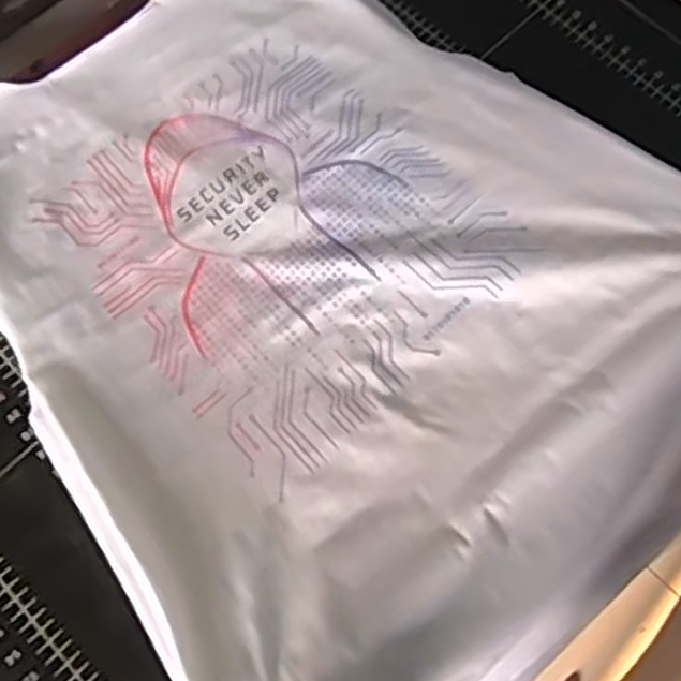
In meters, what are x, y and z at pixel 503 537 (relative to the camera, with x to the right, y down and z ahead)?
(0.113, 0.133, 0.579)

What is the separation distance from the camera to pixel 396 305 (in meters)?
0.648

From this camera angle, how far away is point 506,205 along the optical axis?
2.099 ft

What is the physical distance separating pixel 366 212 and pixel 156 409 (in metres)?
0.224

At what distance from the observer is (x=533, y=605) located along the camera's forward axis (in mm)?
597

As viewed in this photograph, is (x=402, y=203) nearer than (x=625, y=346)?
No

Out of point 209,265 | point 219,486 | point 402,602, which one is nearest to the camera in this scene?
point 402,602

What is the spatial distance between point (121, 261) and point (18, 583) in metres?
0.255

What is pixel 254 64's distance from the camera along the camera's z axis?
76.8cm

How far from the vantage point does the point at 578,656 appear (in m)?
1.447

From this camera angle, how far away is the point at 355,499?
60.5 cm

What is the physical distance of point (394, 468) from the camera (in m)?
0.608

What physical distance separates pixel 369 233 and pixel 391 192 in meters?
0.041

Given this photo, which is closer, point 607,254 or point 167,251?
point 607,254

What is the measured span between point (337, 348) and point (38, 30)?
2.112ft

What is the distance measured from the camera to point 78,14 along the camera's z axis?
40.66 inches

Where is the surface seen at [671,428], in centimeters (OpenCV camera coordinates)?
(23.5, 6.2, 58.2)

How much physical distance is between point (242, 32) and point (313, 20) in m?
0.067

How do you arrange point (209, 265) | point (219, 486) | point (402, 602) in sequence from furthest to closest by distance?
point (209, 265) → point (219, 486) → point (402, 602)

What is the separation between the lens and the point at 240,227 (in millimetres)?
708

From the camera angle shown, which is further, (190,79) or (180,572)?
(190,79)

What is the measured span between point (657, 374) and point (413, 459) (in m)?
0.182

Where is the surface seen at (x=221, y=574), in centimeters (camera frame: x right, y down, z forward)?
(-7.9, 15.7, 59.7)
